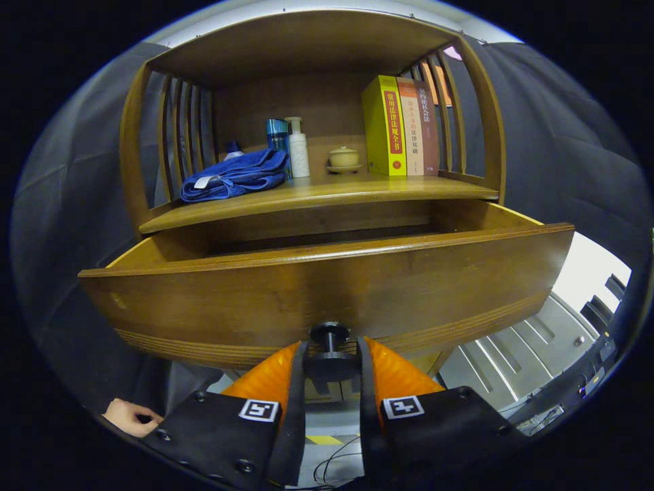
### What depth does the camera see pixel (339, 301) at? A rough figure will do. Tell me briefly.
It's about 15cm away.

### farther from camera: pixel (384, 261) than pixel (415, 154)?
no

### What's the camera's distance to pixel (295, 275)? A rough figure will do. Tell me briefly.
It's about 14cm away.

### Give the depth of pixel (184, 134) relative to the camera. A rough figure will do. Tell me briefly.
35cm.

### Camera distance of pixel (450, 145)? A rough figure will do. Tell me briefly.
Estimated at 36cm.

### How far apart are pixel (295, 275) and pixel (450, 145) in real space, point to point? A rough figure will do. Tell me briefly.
Around 43cm, point to point.

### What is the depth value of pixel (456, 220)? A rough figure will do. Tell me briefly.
I'd estimate 34cm.

